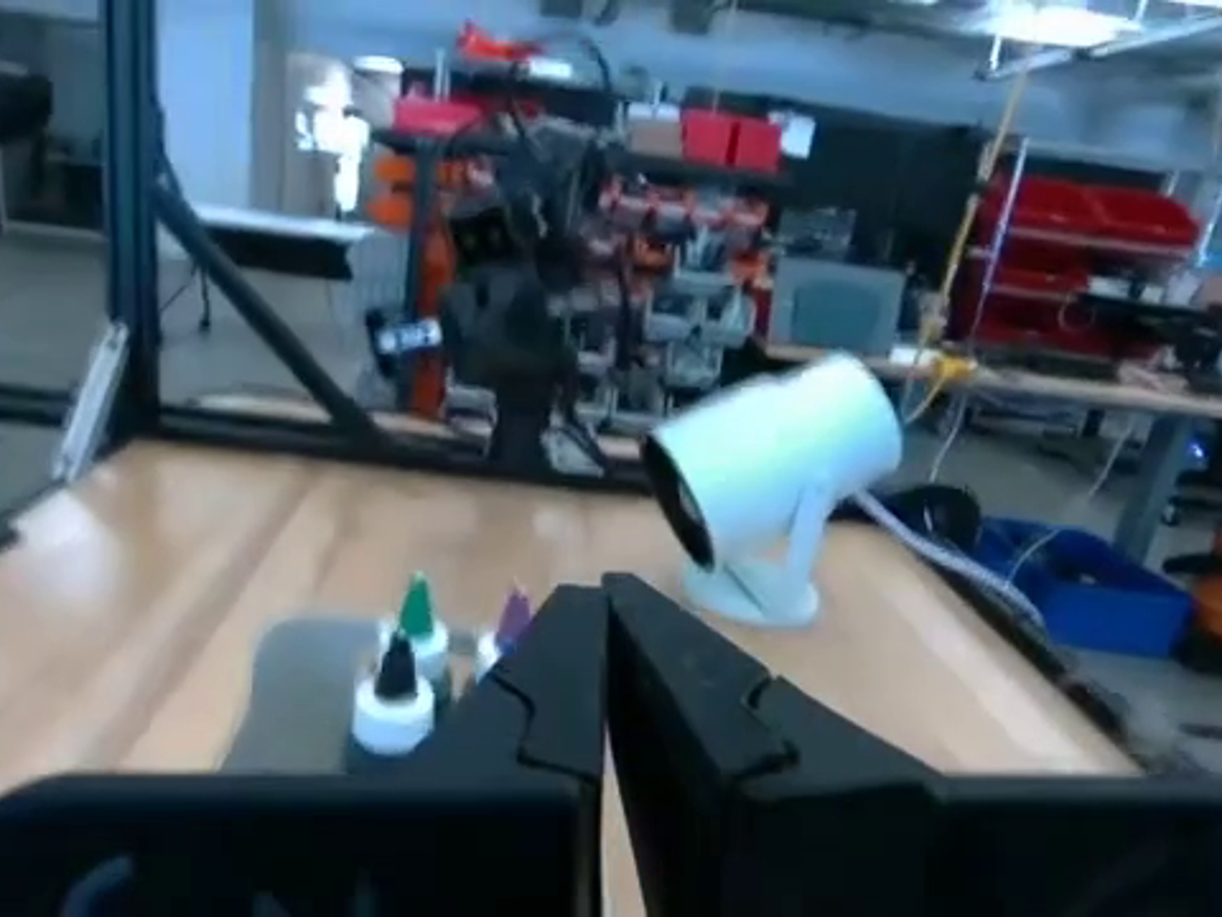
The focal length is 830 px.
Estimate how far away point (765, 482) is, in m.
0.525
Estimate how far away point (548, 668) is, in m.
0.076
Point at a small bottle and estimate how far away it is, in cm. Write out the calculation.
Location: (390, 727)
Opposite edges: (353, 699), (432, 711)
Size in pixels = sqrt((432 - 353)^2 + (711 - 699)^2) = 80 px
True size ≈ 2.7 cm
Distance from the camera = focal length * true size / size in pixels = 830 * 2.7 / 80 = 28.0 cm
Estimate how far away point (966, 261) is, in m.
3.596
